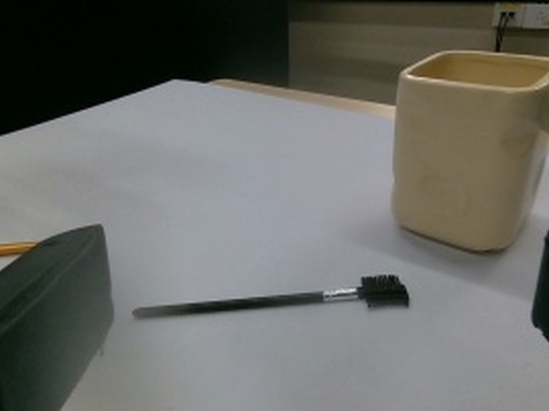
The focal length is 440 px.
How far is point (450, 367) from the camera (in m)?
0.215
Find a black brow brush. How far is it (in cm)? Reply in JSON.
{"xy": [383, 291], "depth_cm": 25.9}
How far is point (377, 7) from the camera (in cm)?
155.5
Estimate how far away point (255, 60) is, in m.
1.431
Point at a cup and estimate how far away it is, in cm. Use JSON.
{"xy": [478, 98], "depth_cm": 23.5}
